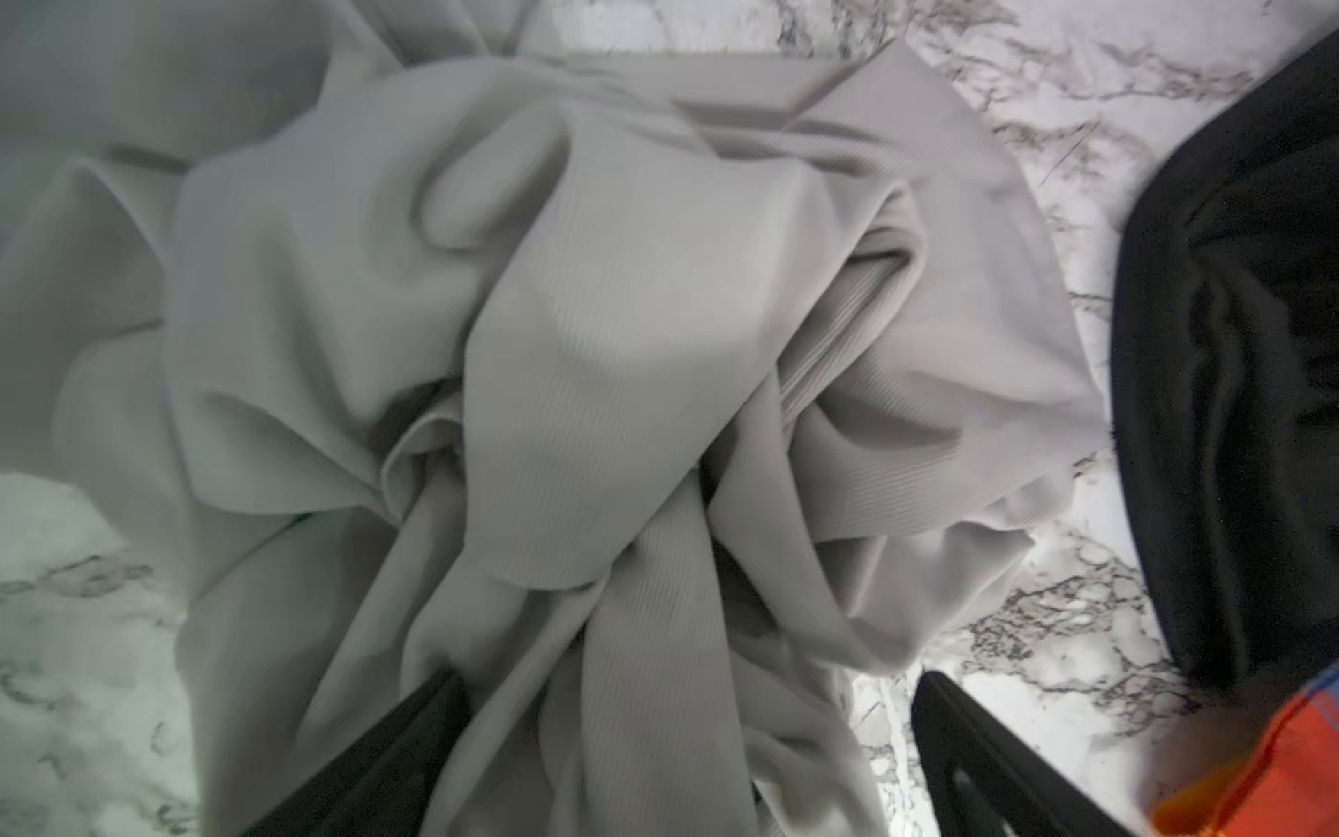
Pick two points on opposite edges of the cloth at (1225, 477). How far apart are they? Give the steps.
Actual size ≈ 22.9 cm
Edge pixels: (1225, 112), (1225, 686)
Size in pixels = 686 - 112 = 574 px
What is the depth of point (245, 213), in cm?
8.2
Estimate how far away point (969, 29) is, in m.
0.199
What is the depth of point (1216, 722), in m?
0.182
